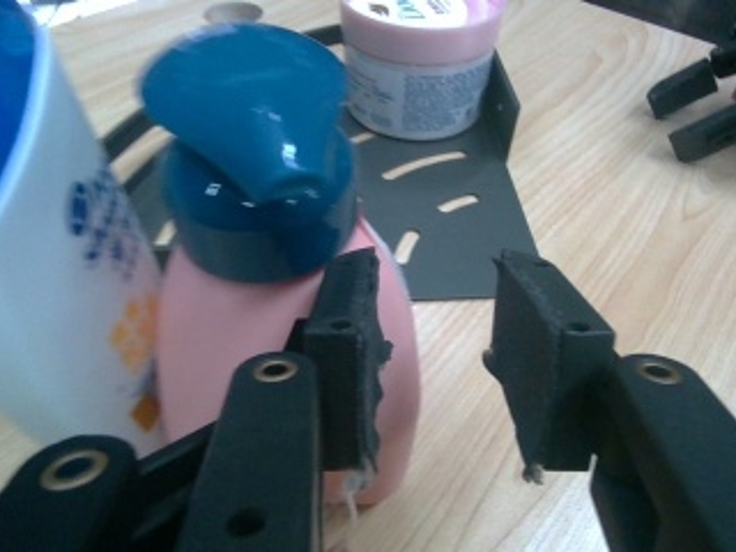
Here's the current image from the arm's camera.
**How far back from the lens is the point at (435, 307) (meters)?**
0.23 meters

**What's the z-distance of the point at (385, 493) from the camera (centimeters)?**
17 centimeters

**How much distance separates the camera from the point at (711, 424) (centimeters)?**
6 centimeters

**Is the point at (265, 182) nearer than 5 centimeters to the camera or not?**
no

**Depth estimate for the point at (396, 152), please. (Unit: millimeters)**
306 millimeters

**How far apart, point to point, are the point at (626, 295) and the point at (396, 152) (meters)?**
0.15 meters

